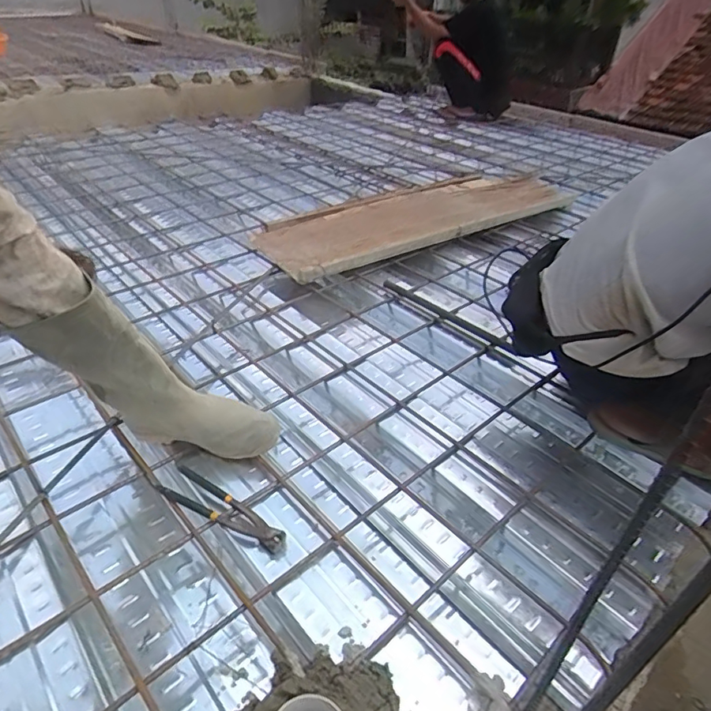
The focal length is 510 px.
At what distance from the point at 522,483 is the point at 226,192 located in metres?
1.653

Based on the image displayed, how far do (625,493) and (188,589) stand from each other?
773 millimetres

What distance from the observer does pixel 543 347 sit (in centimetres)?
93.3

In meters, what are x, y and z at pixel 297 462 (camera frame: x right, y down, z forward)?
(-0.112, 0.206, 0.982)

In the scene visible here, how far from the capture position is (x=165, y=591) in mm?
751

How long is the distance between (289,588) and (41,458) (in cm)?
55.9

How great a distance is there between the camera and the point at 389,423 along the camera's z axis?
995 mm

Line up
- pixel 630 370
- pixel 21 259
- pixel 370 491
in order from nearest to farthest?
pixel 21 259, pixel 630 370, pixel 370 491

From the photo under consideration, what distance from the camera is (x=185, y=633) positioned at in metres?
0.698

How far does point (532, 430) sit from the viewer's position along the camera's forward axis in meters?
1.070

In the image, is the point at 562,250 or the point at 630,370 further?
the point at 562,250

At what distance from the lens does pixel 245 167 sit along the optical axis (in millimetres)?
2424

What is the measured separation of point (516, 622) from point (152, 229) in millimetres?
1553

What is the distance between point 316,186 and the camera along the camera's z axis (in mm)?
2258

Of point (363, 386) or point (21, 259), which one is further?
point (363, 386)

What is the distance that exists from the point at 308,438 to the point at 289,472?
0.249 ft

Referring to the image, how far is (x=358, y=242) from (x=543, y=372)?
717mm

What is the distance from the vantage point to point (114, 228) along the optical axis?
1820 millimetres

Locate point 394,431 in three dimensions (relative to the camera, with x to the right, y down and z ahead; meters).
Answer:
(0.075, 0.146, 0.979)

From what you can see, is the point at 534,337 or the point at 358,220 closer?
the point at 534,337

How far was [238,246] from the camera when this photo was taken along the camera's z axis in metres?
1.656

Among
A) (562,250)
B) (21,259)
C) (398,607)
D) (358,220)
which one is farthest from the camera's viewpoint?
(358,220)

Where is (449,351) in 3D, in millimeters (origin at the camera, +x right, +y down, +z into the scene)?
(230, -9, 1256)
